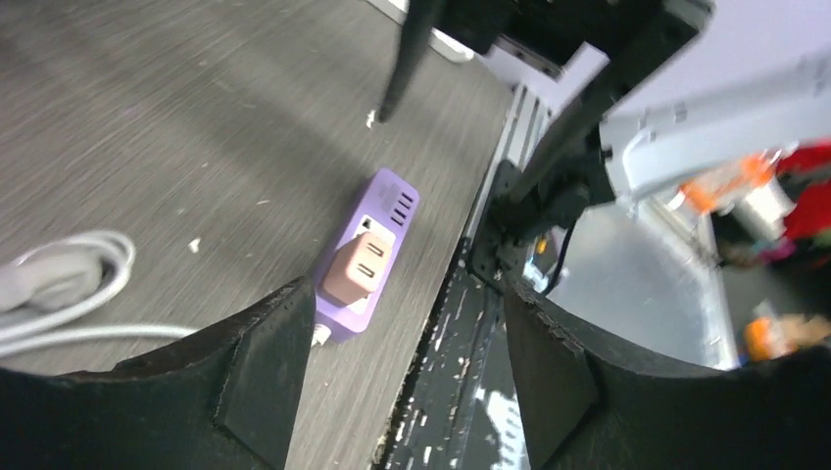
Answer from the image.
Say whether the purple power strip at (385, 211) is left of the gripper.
Yes
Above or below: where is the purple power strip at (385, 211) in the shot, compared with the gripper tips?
Above
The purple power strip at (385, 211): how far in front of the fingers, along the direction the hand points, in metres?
0.175
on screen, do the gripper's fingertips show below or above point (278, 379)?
Above
